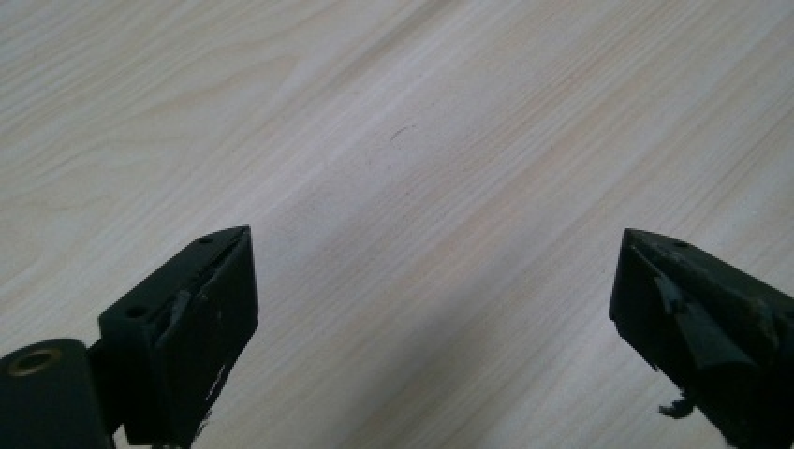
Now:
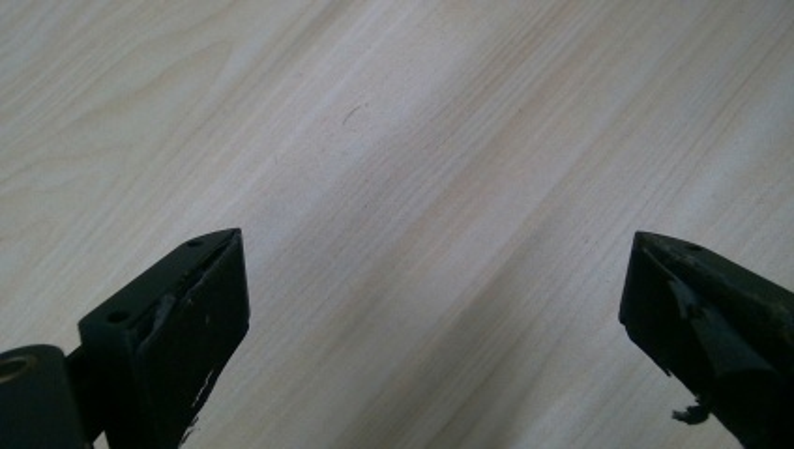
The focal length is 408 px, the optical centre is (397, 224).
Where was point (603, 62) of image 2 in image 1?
[630, 113]
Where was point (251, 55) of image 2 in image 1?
[313, 70]
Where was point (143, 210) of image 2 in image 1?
[199, 196]
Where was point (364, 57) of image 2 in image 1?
[415, 83]
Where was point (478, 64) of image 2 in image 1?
[517, 102]
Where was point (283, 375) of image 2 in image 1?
[313, 363]
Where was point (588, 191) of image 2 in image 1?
[608, 227]
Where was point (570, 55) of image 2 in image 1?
[600, 103]
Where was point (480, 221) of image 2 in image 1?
[508, 242]
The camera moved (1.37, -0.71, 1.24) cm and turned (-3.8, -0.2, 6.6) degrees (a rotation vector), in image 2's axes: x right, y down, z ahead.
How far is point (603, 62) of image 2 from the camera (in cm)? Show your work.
Match in image 1: (630, 113)
Lens distortion: small
Corrected for the turn = (630, 113) rotated by (3.8, 0.2, -6.6) degrees = (621, 56)
Shift in x = 621 - 603 = 18 px
Pixels from centre = 621 - 397 = 224 px
Depth = (focal length * move right - pixels from centre * move ahead) / shift = (408 * 1.37 - 224 * 1.24) / 18 = (558.96 - 277.76) / 18 = 281.2 / 18 = 15.6 cm
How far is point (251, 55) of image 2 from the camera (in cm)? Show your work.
Match in image 1: (313, 70)
Lens distortion: small
Corrected for the turn = (313, 70) rotated by (3.8, 0.2, -6.6) degrees = (293, 49)
Shift in x = 293 - 251 = 42 px
Pixels from centre = 293 - 397 = -104 px
Depth = (focal length * move right - pixels from centre * move ahead) / shift = (408 * 1.37 - (-104) * 1.24) / 42 = (558.96 - (-128.96)) / 42 = 687.92 / 42 = 16.4 cm
